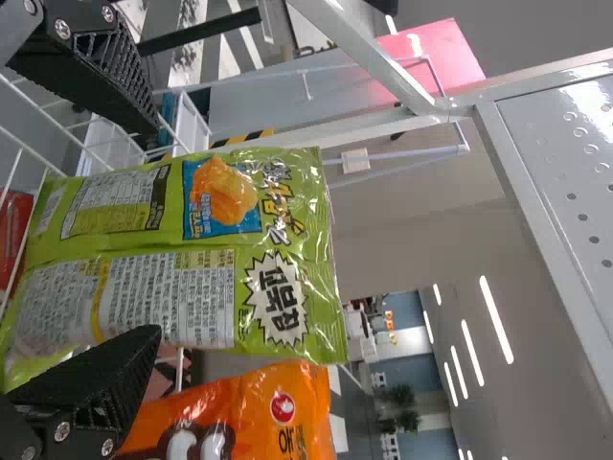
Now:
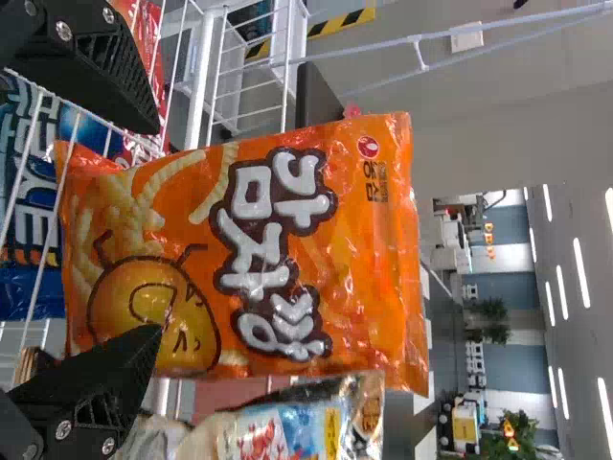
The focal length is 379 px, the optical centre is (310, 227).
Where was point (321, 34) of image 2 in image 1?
[225, 145]
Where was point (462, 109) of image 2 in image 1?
[357, 224]
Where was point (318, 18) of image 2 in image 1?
[220, 136]
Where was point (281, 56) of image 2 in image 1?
hidden
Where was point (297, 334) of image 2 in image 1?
out of view
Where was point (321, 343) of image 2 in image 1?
out of view
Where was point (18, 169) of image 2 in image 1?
out of view
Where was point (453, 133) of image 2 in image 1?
[351, 244]
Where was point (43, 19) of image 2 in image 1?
on the gripper
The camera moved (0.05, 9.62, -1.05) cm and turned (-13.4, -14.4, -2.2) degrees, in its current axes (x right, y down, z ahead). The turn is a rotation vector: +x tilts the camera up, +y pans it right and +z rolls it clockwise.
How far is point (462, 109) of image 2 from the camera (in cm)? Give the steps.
Match in image 1: (357, 224)
Lens distortion: small
Corrected for the turn = (357, 224) rotated by (13.4, 14.4, 2.2) degrees = (465, 134)
Parallax in y = 134 - 109 = 25 px
Pixels from centre = 134 - 227 = -93 px
Depth = (focal length * move down - pixels from centre * move ahead) / parallax = (379 * 9.62 - (-93) * (-1.05)) / 25 = (3645.98 - 97.65) / 25 = 3548.33 / 25 = 141.9 cm
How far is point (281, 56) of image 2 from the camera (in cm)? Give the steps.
Match in image 1: hidden, so can't triangulate
Depth ≈ 150.7 cm
